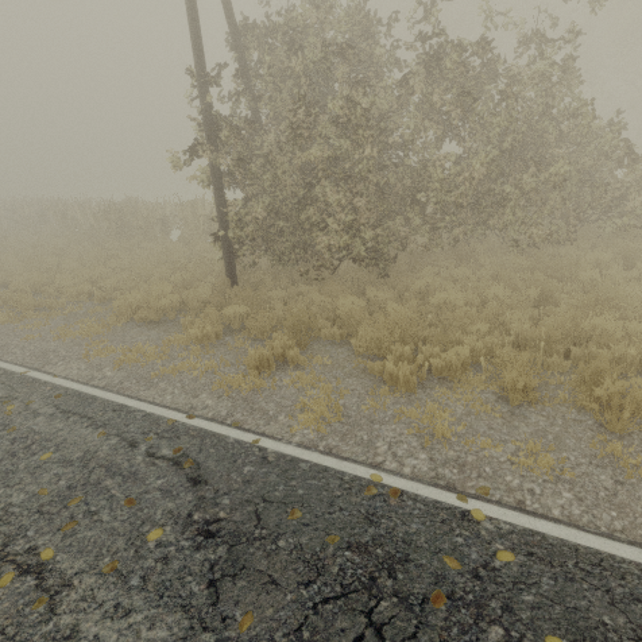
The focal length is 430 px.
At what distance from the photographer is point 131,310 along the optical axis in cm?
1041

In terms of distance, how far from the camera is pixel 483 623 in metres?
3.18

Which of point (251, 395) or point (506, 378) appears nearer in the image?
point (506, 378)

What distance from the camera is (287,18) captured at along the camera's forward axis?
33.4 feet

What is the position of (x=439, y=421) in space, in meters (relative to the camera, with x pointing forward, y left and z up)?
(5.40, -1.47, -1.27)

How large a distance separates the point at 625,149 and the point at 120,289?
559 inches

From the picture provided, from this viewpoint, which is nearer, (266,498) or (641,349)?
(266,498)

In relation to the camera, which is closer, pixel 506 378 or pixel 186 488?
pixel 186 488

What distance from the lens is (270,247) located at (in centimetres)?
1214

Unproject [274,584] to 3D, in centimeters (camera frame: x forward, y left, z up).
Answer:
(358, 39, -223)

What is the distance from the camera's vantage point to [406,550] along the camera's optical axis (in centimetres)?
380

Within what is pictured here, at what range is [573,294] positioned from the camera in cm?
902

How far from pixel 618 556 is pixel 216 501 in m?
3.73

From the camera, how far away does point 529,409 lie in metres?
5.85

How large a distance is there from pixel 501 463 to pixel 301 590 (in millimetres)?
2728

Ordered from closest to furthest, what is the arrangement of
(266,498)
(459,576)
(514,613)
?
(514,613) < (459,576) < (266,498)

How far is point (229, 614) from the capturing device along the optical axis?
132 inches

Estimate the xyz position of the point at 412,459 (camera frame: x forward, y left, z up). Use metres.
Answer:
(5.12, -1.08, -1.65)

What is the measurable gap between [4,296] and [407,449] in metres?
12.8

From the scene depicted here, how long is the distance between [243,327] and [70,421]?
400 centimetres

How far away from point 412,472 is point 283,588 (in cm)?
198

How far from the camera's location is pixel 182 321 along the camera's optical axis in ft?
31.2

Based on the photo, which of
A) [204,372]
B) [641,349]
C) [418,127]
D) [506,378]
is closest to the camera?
[506,378]
